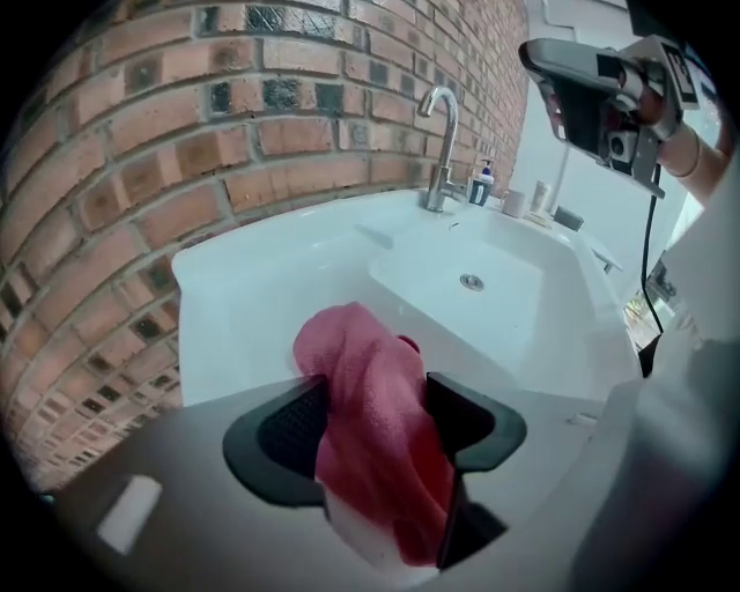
Question: how far behind the sink basin @ 508,295, depth-wise, is the cup @ 516,204 in inches?
Answer: 4.0

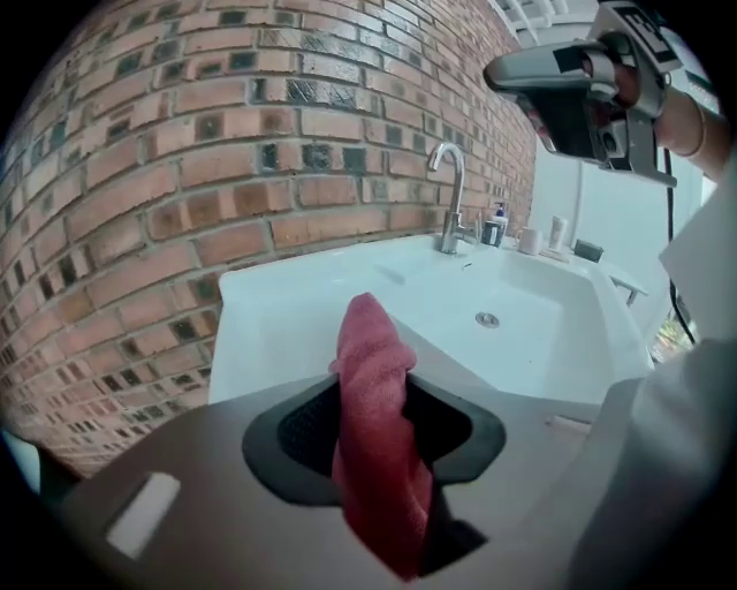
Question: how far behind the pink cloth @ 372,345, depth-wise, is the spot at 211,234 in inches?
Answer: 4.4

